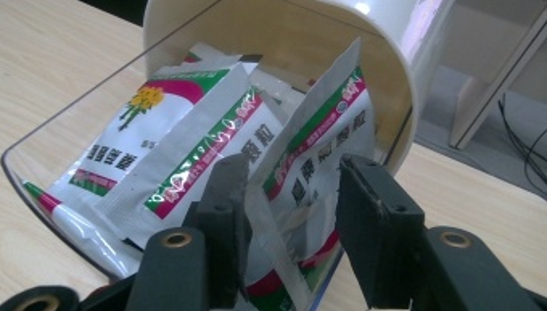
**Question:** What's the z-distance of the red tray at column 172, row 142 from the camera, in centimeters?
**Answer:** Not in frame

**Question:** Give the pixel coordinates of a white bin.
**Answer:** column 394, row 37

